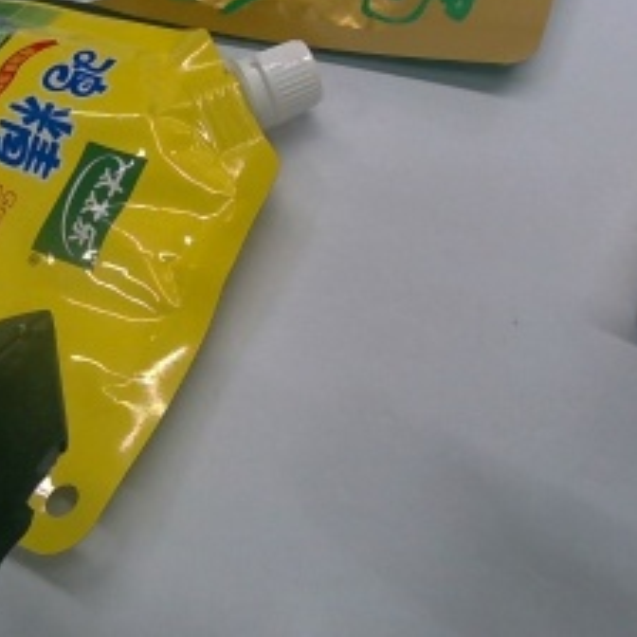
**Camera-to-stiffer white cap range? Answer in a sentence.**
The stiffer white cap appears at a camera distance of 17 centimetres.

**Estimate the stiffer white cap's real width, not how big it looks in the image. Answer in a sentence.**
The stiffer white cap is approximately 2 centimetres in width.

